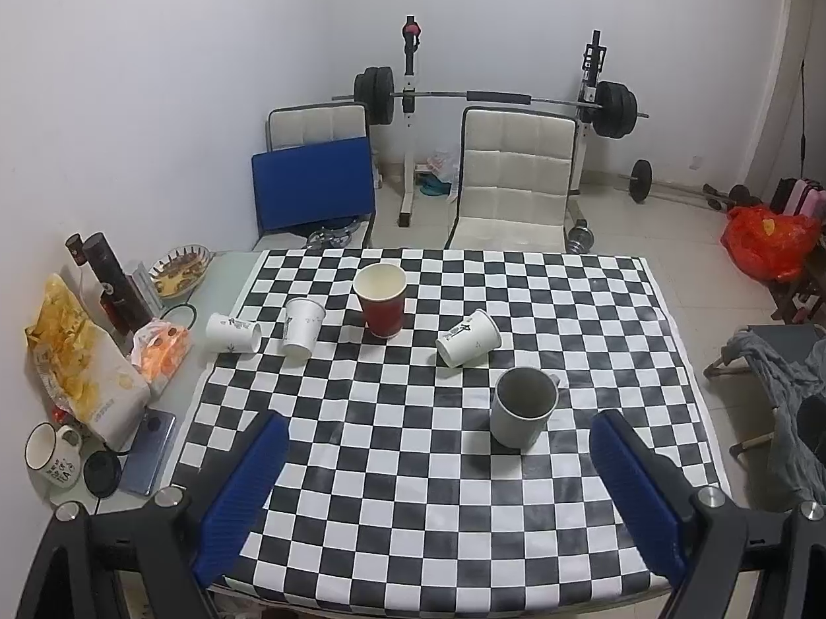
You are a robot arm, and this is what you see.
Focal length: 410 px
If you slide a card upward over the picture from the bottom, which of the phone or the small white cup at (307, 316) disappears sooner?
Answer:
the phone
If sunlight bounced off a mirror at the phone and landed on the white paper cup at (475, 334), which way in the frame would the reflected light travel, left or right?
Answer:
right
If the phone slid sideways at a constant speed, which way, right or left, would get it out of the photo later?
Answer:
right
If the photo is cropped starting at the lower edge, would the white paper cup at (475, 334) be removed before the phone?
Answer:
no
